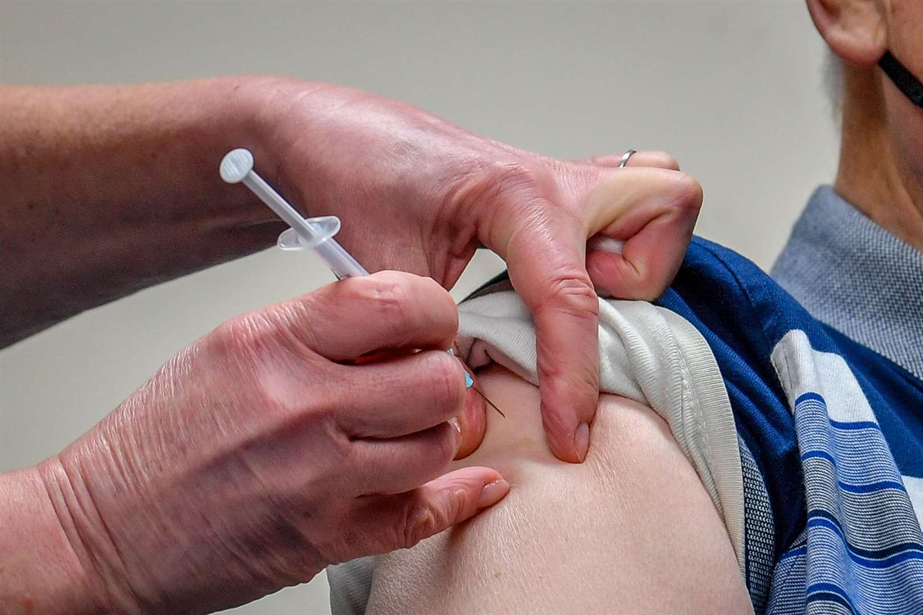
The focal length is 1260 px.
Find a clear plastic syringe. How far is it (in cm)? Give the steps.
Pixel: (305, 228)
Edge pixels: (224, 156), (504, 416)
Size in pixels = sqrt((504 - 224)^2 + (416 - 156)^2) = 382 px
True size: about 11.8 cm
Distance = focal length * true size / size in pixels = 1260 * 11.8 / 382 = 38.9 cm
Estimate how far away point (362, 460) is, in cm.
40.6
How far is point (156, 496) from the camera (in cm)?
40.0
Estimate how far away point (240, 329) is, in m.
0.399
